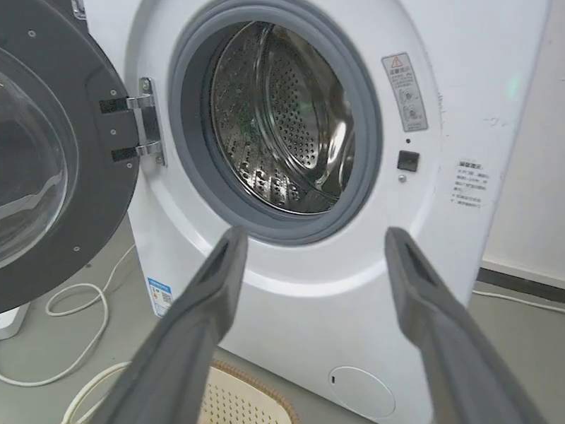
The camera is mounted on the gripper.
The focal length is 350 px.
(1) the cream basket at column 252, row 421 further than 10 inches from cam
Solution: yes
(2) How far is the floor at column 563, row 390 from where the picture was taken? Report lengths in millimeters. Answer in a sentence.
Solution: The floor at column 563, row 390 is at a depth of 614 millimeters.
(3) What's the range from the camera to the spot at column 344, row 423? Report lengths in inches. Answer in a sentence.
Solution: The camera is separated from the spot at column 344, row 423 by 23.3 inches.
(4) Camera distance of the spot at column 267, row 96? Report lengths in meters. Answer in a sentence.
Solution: In camera coordinates, the spot at column 267, row 96 has a depth of 0.724 meters.
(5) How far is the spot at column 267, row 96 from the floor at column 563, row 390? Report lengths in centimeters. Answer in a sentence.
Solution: The vector from the spot at column 267, row 96 to the floor at column 563, row 390 has a length of 82.4 centimeters.
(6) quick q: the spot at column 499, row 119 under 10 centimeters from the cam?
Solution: no
